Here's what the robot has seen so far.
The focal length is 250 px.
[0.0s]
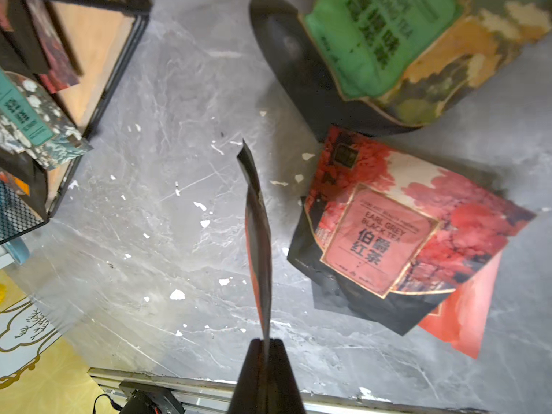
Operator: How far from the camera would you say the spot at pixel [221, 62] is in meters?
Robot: I'd estimate 0.125 m.
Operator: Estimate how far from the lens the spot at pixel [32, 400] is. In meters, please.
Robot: Roughly 0.519 m.
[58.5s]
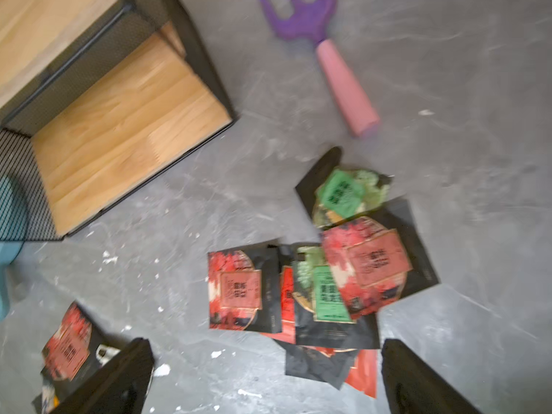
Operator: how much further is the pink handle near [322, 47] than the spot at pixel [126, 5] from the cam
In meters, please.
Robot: Depth difference is 0.125 m.
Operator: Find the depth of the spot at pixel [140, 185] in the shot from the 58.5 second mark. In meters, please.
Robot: About 0.313 m.
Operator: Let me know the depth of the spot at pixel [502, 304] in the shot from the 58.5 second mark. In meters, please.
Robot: It's roughly 0.228 m from the lens.
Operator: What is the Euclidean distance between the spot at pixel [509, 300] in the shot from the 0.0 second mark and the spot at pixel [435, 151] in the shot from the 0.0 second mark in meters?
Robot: About 0.079 m.
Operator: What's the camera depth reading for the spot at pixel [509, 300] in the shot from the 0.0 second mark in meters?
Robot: The camera is 0.124 m from the spot at pixel [509, 300] in the shot from the 0.0 second mark.
